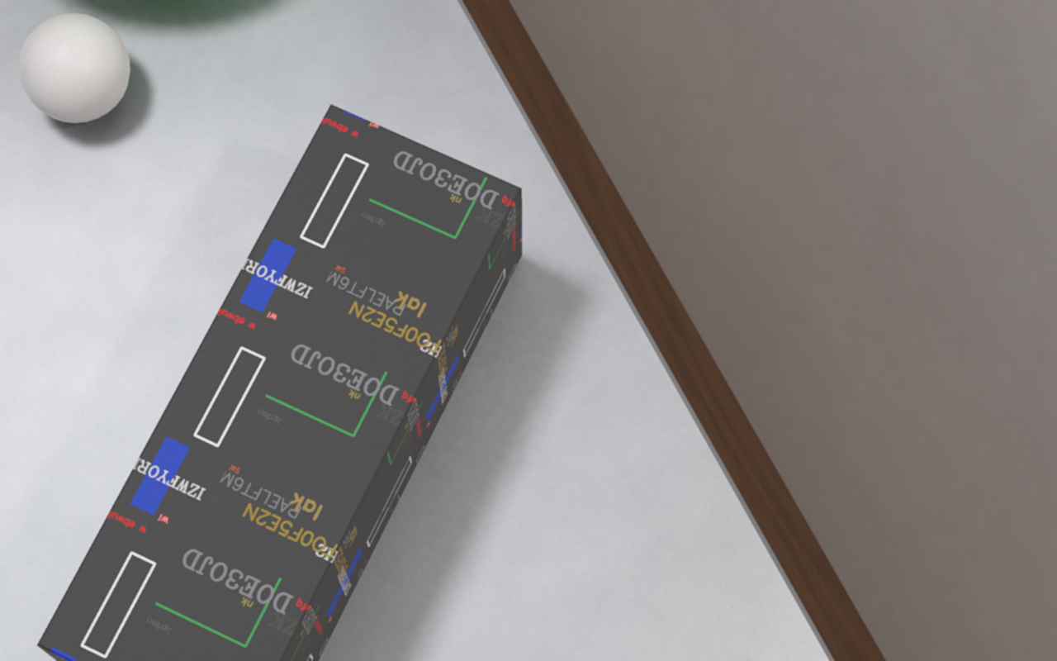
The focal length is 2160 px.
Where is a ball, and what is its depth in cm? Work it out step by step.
Location: (74, 68)
Endpoints: (19, 68), (129, 68)
Size in pixels = 129 - 19 = 110 px
True size ≈ 3.9 cm
Depth = focal length * true size / size in pixels = 2160 * 3.9 / 110 = 76.6 cm
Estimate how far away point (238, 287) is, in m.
0.716
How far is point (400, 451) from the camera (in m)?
0.723
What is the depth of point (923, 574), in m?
1.478
